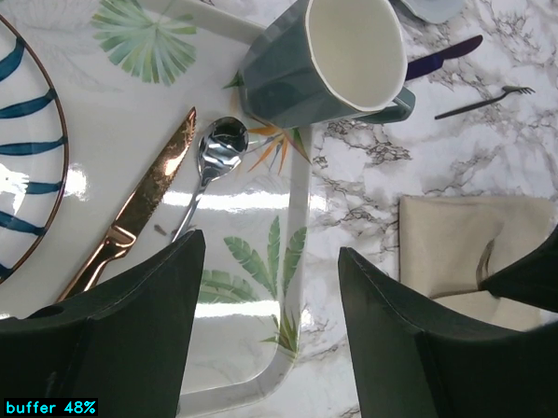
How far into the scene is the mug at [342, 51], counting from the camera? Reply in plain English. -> That's 243 millimetres.
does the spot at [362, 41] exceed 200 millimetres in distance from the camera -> Yes.
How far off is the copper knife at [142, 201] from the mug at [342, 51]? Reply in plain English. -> Roughly 171 millimetres in a straight line.
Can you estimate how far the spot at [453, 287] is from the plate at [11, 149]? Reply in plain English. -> Just about 458 millimetres.
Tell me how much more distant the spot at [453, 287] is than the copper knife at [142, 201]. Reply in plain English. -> That's about 188 millimetres.
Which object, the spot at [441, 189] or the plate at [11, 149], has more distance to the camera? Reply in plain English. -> I'd go with the spot at [441, 189].
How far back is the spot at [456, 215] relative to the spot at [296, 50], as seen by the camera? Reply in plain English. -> Approximately 245 millimetres.
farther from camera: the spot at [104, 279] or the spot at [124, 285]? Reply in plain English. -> The spot at [104, 279] sits farther back.
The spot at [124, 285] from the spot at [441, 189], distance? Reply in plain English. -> Roughly 425 millimetres.
